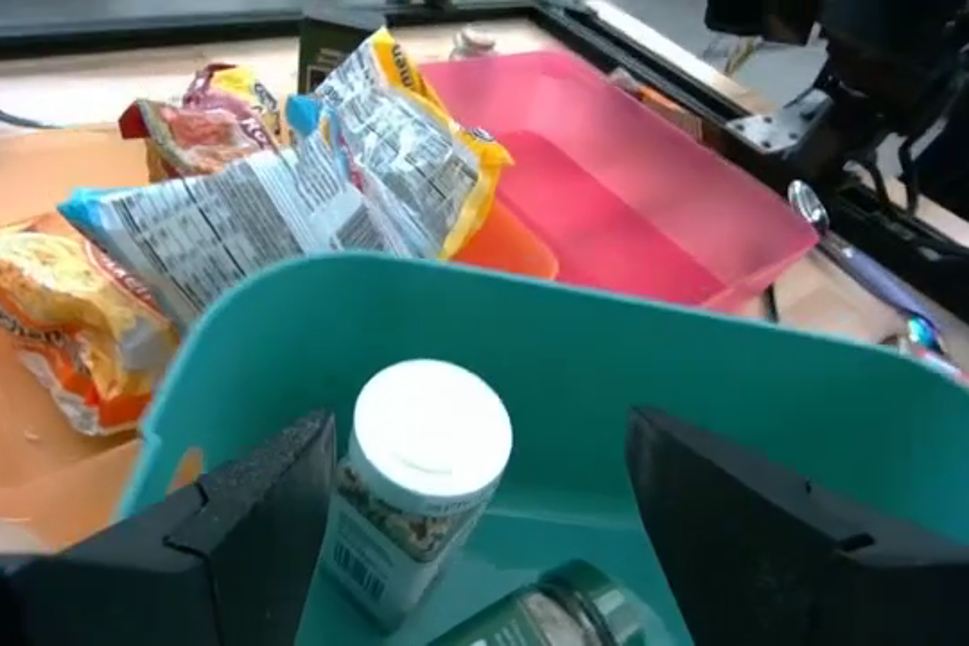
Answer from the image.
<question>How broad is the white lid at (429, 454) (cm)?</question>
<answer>around 4.4 centimetres</answer>
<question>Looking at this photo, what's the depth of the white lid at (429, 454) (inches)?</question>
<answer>around 6.1 inches</answer>
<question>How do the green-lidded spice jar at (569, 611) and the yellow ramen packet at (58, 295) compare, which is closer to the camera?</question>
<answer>the green-lidded spice jar</answer>
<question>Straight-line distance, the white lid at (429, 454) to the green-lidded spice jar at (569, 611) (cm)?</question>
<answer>around 8.2 centimetres</answer>
